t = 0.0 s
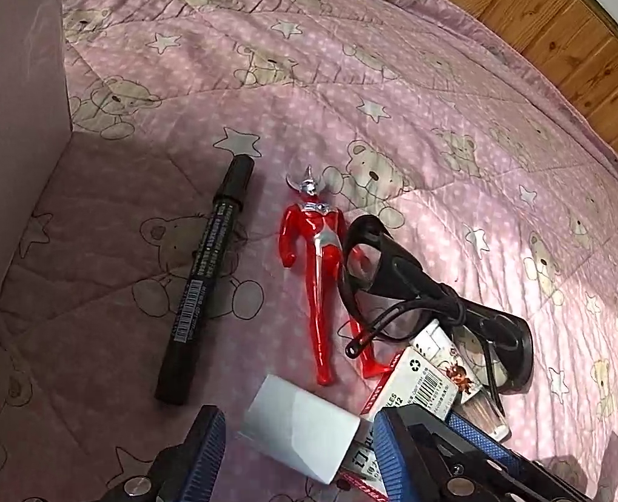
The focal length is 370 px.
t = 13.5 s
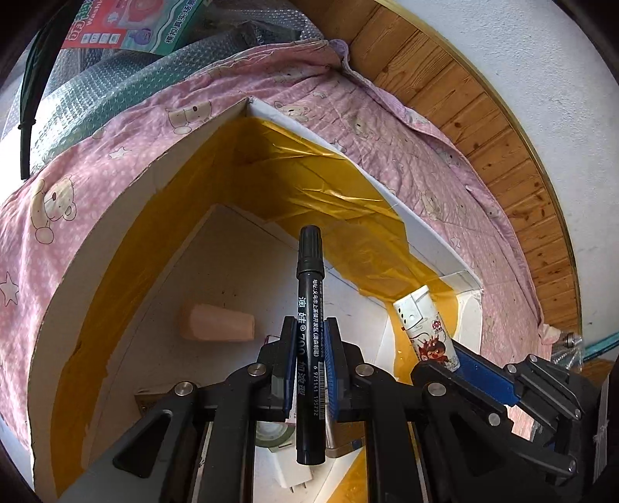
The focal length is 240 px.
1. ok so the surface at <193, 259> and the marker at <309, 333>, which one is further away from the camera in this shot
The surface at <193, 259>.
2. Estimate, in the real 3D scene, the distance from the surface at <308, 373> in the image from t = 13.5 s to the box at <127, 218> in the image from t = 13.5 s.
10.7cm.
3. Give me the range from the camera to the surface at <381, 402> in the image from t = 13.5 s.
6.2cm.
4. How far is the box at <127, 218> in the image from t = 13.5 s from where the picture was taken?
7.7cm.
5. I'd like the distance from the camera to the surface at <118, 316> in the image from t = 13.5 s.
10.6cm.
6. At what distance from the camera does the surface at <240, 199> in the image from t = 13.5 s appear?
19.0cm.
